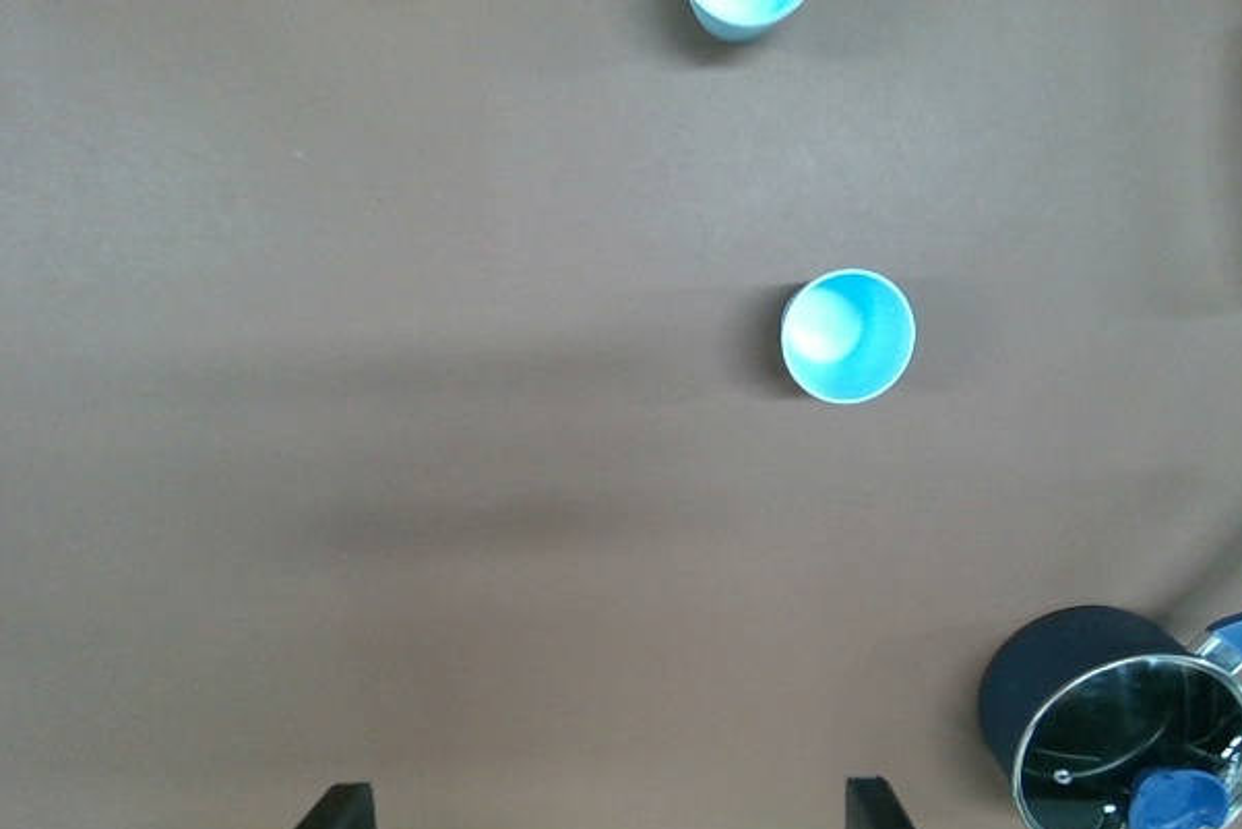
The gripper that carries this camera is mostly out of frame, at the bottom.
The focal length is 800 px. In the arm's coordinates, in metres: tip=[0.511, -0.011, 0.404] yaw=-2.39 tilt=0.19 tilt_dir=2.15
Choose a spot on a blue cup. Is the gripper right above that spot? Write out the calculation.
Blue cup: pixel (848, 325)
Where the gripper would land: (664, 408)
Gap right in the picture ≈ 0.122 m
Gap up in the picture ≈ 0.056 m
Picture right, in the arm's axes = (cos(yaw), sin(yaw)) = (cos(-2.39), sin(-2.39)) = (-0.731, -0.683)
Picture up, in the arm's axes = (-sin(yaw), cos(yaw)) = (0.683, -0.731)
Move = gap right × picture right + gap up × picture up = 0.122 × (-0.731, -0.683) + 0.056 × (0.683, -0.731) = (-0.051, -0.124) m
Goal = tip + move = (0.511, -0.011) + (-0.051, -0.124) = (0.460, -0.135) m
Length of the move = √((-0.051)² + (-0.124)²) = 0.134 m
Lined up (within 0.02 m)? 0.134 ≥ 0.02, so no
